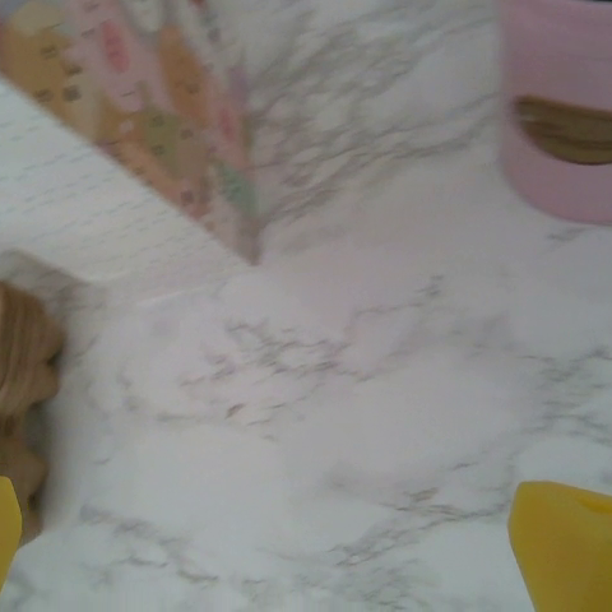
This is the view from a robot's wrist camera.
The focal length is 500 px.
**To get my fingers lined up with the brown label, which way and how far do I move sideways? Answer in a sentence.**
The side offset from the fingertips to the brown label works out to 13.0 cm to the right.

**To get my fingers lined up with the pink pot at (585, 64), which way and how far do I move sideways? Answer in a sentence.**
The side offset from the fingertips to the pink pot works out to 11.0 cm to the right.

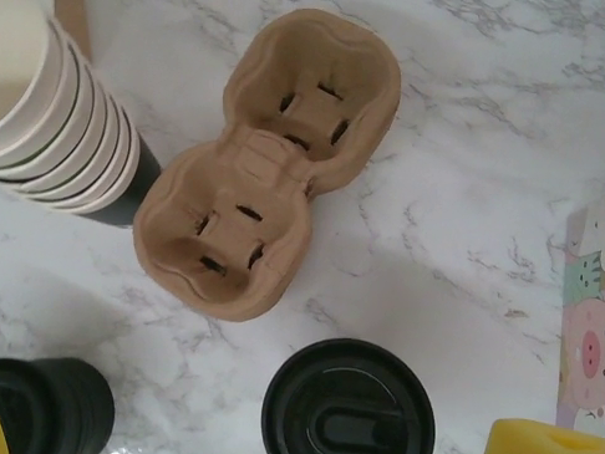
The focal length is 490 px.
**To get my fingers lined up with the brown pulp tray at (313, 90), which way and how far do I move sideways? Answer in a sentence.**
The side offset from the fingertips to the brown pulp tray works out to 4.9 cm to the right.

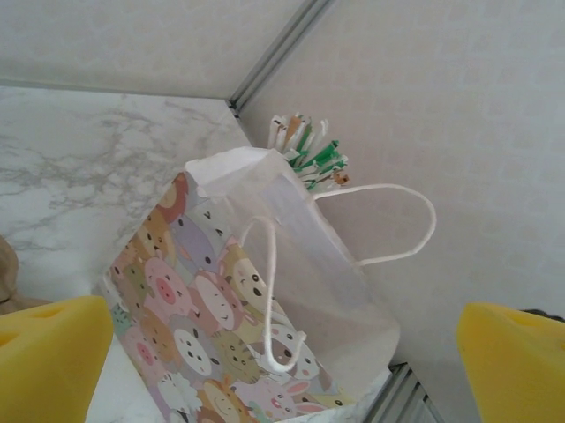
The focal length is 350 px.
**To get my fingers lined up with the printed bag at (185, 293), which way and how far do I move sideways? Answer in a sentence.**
The side offset from the fingertips to the printed bag at (185, 293) works out to 8.5 cm to the left.

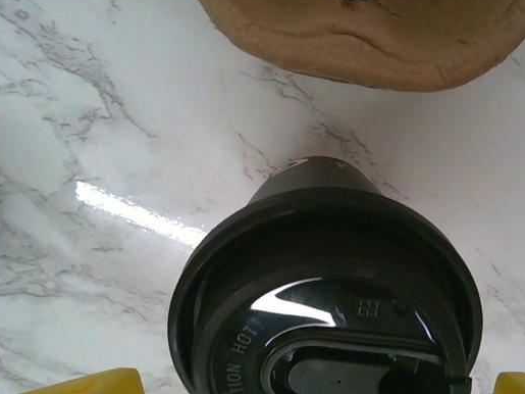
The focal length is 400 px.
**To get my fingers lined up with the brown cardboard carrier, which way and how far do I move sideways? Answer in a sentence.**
The side offset from the fingertips to the brown cardboard carrier works out to 2.4 cm to the right.

